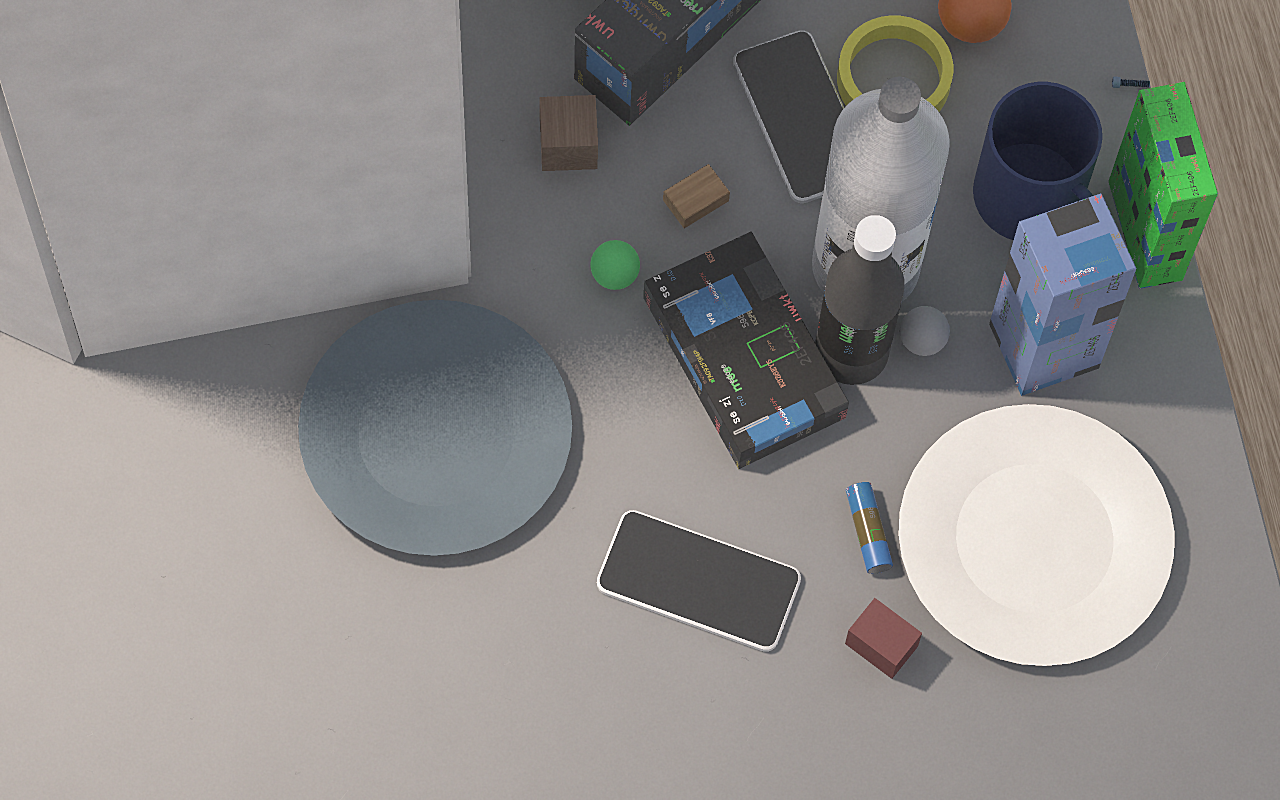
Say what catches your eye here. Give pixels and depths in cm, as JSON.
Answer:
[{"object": "box", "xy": [1061, 293], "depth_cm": 279.0}, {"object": "battery", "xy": [869, 527], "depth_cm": 291.4}]

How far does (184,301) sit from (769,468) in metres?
0.479

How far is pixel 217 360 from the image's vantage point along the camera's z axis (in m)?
2.974

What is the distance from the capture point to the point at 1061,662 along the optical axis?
9.458ft

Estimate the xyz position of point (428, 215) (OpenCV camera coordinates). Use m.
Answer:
(-0.162, -0.142, 2.864)

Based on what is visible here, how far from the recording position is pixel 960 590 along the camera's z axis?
2.909 meters

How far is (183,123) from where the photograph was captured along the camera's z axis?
8.619 ft

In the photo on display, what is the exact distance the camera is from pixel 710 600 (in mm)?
2902

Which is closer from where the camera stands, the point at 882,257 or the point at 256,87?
the point at 256,87

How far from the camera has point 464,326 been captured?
117.09 inches

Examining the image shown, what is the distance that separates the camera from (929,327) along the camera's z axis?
9.700 feet

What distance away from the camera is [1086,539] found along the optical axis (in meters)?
2.932

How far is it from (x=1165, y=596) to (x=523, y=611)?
0.503m

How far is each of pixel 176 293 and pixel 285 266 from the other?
0.287 ft

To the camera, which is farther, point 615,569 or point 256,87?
point 615,569

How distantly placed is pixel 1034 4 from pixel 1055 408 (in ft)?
1.206

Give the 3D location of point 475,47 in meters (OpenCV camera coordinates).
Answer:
(-0.136, -0.291, 3.080)
